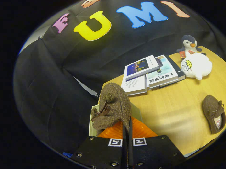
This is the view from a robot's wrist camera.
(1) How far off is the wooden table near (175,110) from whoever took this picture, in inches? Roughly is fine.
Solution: About 10 inches.
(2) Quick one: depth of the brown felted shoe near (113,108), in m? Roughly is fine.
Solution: About 0.13 metres.
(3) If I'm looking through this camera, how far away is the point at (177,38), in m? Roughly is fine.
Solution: About 0.37 metres.
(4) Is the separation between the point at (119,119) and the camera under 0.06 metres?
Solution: Nope.
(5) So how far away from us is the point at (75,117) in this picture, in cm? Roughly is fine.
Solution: About 72 centimetres.
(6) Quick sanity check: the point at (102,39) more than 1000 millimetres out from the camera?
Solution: Nope.
